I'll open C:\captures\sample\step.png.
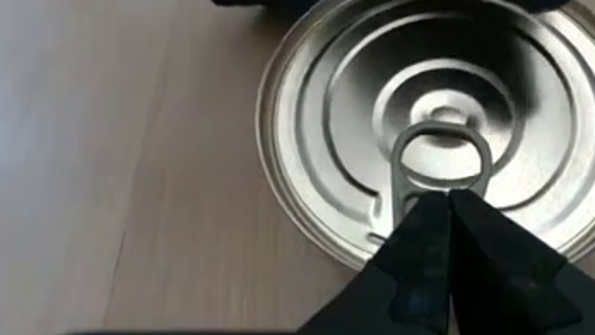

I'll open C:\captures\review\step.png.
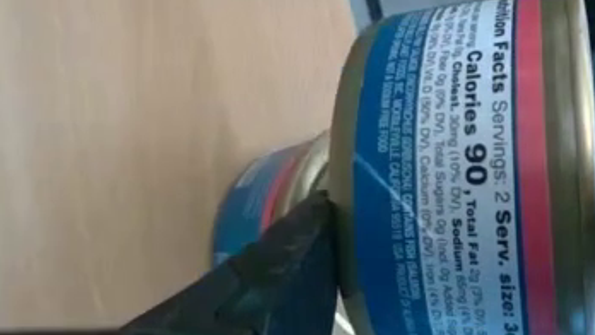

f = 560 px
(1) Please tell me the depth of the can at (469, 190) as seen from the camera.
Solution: 8.0 centimetres.
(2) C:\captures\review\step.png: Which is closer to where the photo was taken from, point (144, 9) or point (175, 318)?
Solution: Point (175, 318).
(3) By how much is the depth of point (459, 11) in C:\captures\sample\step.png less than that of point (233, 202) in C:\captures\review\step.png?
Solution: 6.0 centimetres.
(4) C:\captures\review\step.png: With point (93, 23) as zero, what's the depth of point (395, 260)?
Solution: -9.0 centimetres.
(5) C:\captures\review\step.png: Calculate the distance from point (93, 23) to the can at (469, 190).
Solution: 13.8 centimetres.
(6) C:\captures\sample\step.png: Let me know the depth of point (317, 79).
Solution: 12.9 centimetres.
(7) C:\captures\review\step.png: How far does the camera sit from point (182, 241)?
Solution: 18.5 centimetres.
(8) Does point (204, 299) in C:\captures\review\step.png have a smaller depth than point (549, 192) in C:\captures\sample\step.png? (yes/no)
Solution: Yes.
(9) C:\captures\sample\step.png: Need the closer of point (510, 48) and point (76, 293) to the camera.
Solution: Point (510, 48).
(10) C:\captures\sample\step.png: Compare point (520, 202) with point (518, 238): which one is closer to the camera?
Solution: Point (518, 238).
